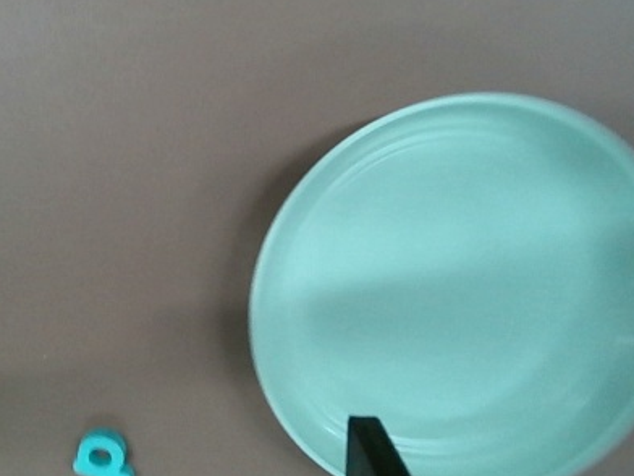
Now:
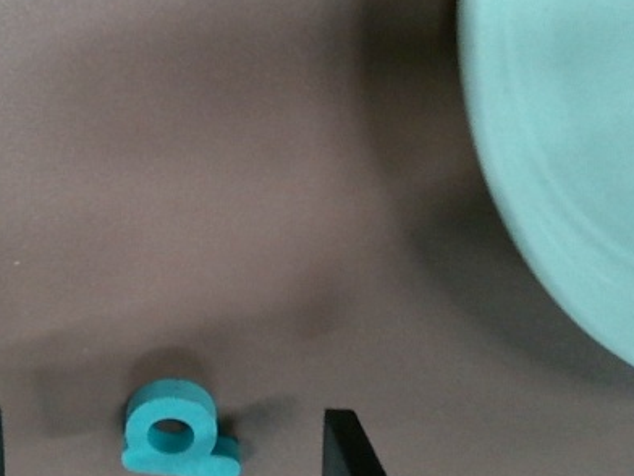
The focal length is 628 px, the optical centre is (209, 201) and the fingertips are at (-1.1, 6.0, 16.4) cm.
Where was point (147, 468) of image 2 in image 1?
[85, 473]
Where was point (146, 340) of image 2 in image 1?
[98, 406]
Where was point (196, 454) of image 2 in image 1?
[111, 470]
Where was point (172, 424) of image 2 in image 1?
[102, 451]
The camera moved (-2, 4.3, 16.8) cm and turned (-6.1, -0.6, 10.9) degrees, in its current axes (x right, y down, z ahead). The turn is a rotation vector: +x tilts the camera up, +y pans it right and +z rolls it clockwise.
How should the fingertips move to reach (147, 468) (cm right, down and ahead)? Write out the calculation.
In image 1: (85, 473)
Lens distortion: small
Corrected for the turn = (85, 473) rotated by (6.1, 0.6, -10.9) degrees = (142, 414)
Parallax in y = 414 - 468 = -54 px
Pixels from centre = 414 - 201 = 213 px
Depth = (focal length × move down - pixels from centre × move ahead) / parallax = (628 × 4.3 - 213 × 16.8) / (-54) = (2700.4 - 3578.4) / (-54) = -878 / (-54) = 16.3 cm
Right of the camera = (x - centre x) × depth / focal length = (147 - 209) × 16.3 / 628 = -1.6 cm
Down from the camera = (y - centre y) × depth / focal length = (468 - 201) × 16.3 / 628 = 6.9 cm
Offset = (right, down, depth) - fingertips = (-1.6, 6.9, 16.3) - (-1.1, 6.0, 16.4) = (-0.5, 0.9, -0.1) cm
Would closing now pinch that exact spot? yes
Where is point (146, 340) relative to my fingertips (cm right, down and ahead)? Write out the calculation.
In image 1: (98, 406)
Lens distortion: small, but the shift is too small to rely on once the turn is undone
Depth ≈ 15.9 cm
Right of the camera = (x - centre x) × depth / focal length = (146 - 209) × 15.9 / 628 = -1.6 cm
Down from the camera = (y - centre y) × depth / focal length = (340 - 201) × 15.9 / 628 = 3.5 cm
Offset = (right, down, depth) - fingertips = (-1.6, 3.5, 15.9) - (-1.1, 6.0, 16.4) = (-0.5, -2.5, -0.5) cm
Would closing now pinch that exact spot? no
